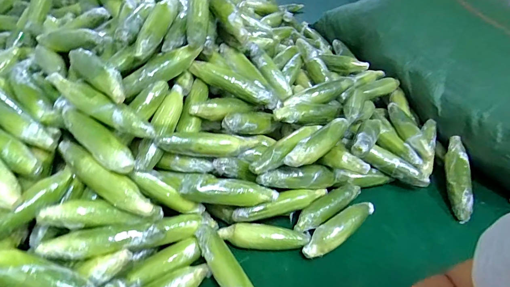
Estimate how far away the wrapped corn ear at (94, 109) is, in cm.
63.6
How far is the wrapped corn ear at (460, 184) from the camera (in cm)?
86.0
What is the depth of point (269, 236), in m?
0.698
